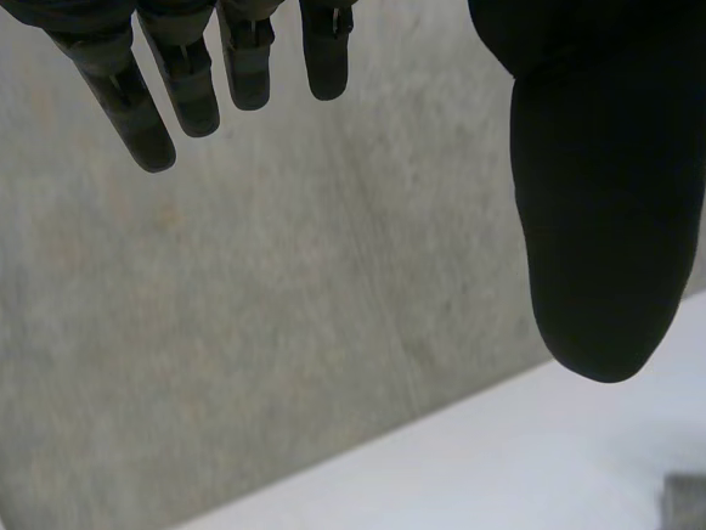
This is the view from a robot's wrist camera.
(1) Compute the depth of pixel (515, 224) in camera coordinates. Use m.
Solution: 0.782 m
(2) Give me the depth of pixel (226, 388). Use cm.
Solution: 66.3 cm
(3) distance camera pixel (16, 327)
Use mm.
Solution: 594 mm
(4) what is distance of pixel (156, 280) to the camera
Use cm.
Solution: 63.8 cm
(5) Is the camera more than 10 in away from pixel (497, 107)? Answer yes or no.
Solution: yes
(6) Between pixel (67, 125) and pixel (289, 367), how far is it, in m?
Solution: 0.435 m
